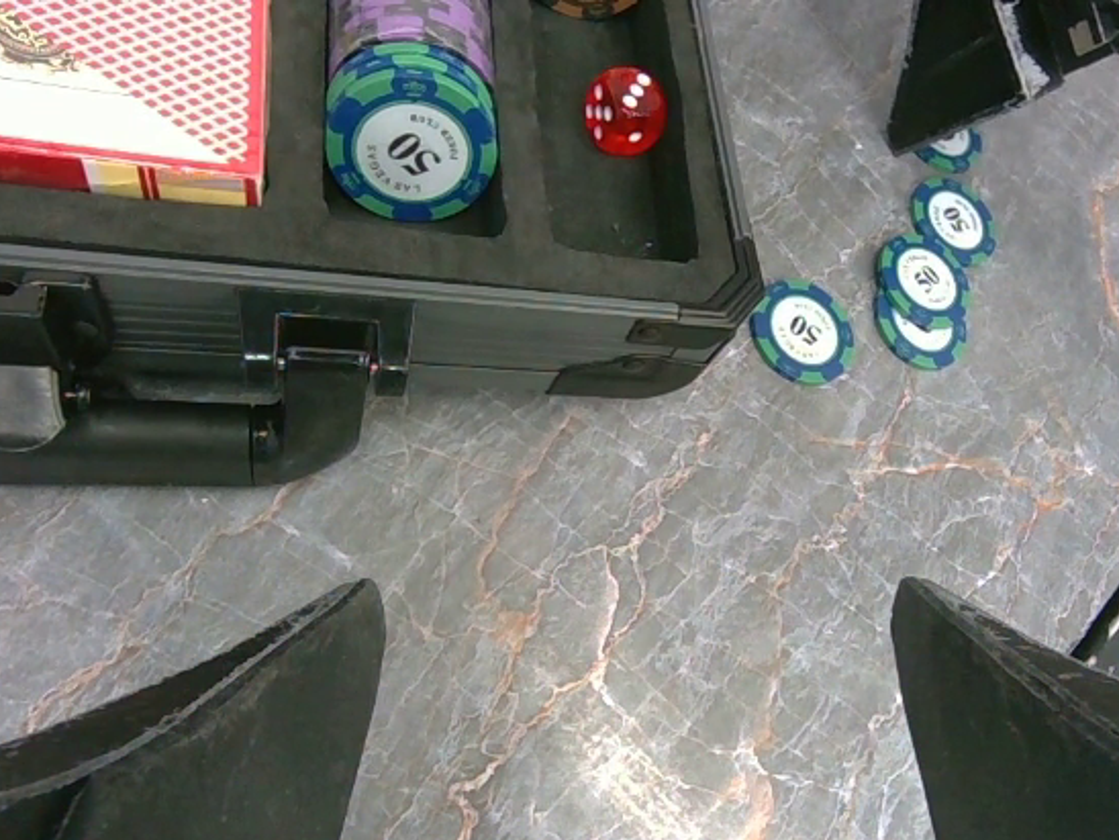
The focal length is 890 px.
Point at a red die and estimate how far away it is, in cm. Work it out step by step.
Location: (625, 101)
Opposite edges: (587, 111), (666, 111)
Size in pixels = 666 - 587 = 79 px
Actual size ≈ 2.3 cm
Depth = focal length × actual size / size in pixels = 890 × 2.3 / 79 = 25.9 cm
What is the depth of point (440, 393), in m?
0.259
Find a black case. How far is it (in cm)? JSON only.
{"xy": [1, 315], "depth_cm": 16.4}
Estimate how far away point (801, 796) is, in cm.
26.0
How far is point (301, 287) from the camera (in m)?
0.185
